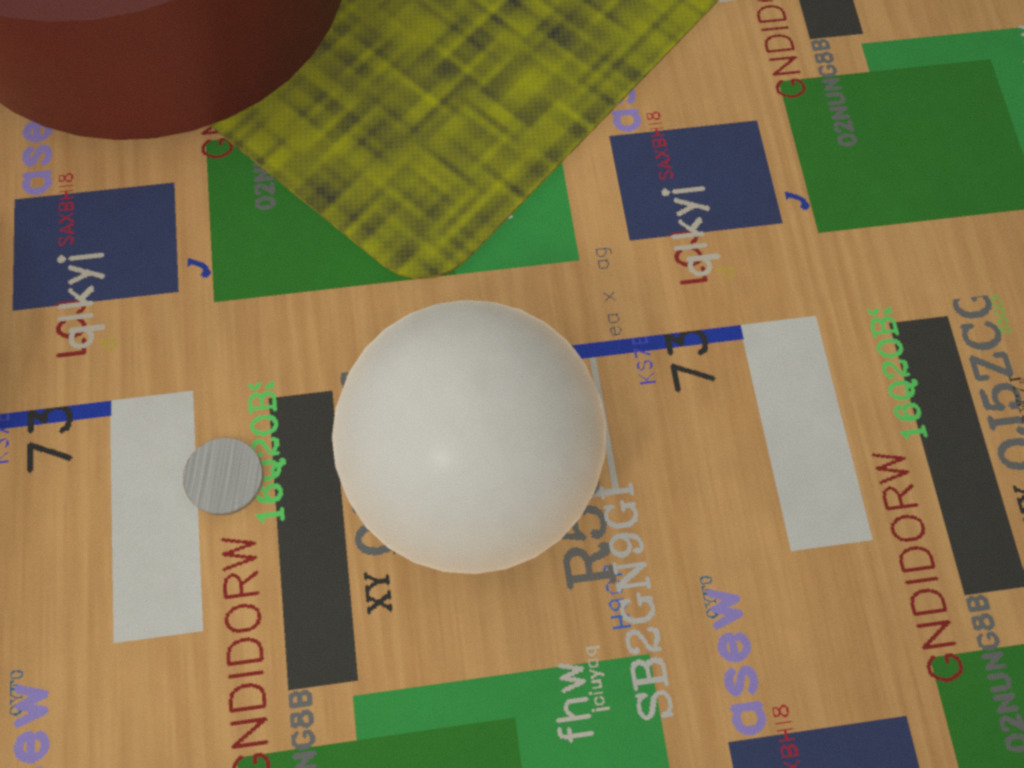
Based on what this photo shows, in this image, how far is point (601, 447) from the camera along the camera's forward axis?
0.223 metres

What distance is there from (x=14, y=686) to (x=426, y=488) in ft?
0.364

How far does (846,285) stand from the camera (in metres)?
0.280

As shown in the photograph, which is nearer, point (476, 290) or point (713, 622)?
point (713, 622)

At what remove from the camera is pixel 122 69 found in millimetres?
260

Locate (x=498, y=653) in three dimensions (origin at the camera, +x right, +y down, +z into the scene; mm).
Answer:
(-3, 61, 246)

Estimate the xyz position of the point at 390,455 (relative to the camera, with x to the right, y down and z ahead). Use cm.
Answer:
(-2.3, 1.4, 20.8)

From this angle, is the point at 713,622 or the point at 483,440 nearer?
the point at 483,440

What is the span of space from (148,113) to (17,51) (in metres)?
0.034

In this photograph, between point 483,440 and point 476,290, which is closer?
point 483,440

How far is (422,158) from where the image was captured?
28.8 cm

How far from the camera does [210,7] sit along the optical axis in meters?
0.253

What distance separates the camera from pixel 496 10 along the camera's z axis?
30.5 cm

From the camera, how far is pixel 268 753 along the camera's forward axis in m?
0.238

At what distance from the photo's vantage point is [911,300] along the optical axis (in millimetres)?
279

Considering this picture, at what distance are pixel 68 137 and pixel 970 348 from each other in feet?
0.792

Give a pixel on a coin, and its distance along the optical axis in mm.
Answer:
(223,476), 256 mm
